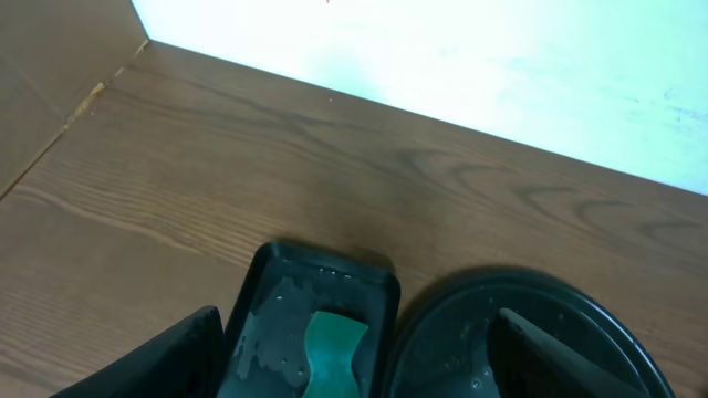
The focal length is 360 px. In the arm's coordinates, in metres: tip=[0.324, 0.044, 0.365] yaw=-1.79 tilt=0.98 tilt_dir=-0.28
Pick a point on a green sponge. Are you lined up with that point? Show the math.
Green sponge: pixel (335, 332)
Spot straight below the gripper: (321, 387)
Offset right in the image ≈ 0.014 m
Offset up in the image ≈ 0.061 m
Image right, in the arm's axes = (cos(yaw), sin(yaw)) = (cos(-1.79), sin(-1.79)) = (-0.217, -0.976)
Image up, in the arm's axes = (-sin(yaw), cos(yaw)) = (0.976, -0.217)
Move = offset right · image right + offset up · image up = 0.014 · (-0.217, -0.976) + 0.061 · (0.976, -0.217) = (0.056, -0.027) m
Target = tip + move = (0.324, 0.044) + (0.056, -0.027) = (0.380, 0.017) m
Length of the move = √(0.056² + (-0.027)²) = 0.062 m
Lined up (within 0.02 m)? 0.062 ≥ 0.02, so no
